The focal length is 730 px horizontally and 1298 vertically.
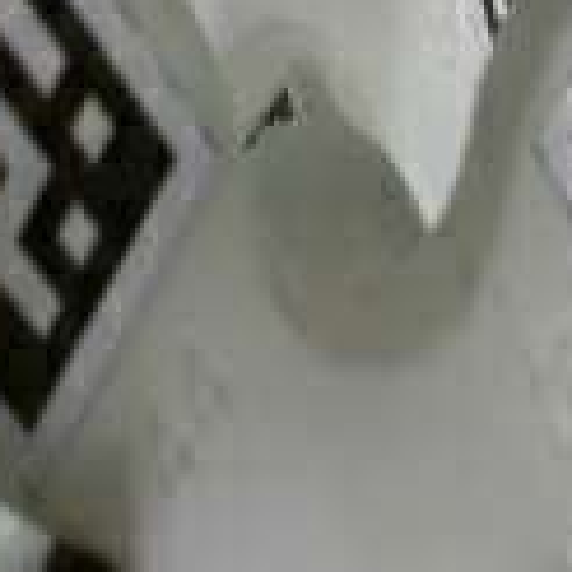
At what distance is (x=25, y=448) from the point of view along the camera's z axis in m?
0.066

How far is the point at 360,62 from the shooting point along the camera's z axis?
0.177 metres

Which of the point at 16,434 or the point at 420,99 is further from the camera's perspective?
the point at 420,99

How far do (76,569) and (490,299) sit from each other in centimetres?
4.4

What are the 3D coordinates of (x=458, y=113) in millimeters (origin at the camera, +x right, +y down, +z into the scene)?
(43, -24, 180)

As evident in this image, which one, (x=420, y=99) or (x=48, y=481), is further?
(x=420, y=99)

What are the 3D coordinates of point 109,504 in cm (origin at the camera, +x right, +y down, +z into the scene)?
(-1.6, 1.1, 6.8)

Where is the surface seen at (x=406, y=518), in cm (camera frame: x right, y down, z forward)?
(1.2, 1.2, 7.1)

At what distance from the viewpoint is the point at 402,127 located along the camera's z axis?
18.0 centimetres

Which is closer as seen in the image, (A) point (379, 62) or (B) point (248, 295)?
(B) point (248, 295)

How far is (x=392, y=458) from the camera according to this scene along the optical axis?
69mm

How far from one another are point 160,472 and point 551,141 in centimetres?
3.9

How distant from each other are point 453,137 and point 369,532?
0.395 feet

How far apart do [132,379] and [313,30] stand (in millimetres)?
116

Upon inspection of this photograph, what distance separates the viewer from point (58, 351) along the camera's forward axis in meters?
0.064

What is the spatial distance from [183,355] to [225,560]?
0.50 inches

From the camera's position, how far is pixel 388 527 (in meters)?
0.071

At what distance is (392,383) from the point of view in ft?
0.223

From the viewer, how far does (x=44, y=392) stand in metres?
0.065

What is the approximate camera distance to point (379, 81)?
178mm
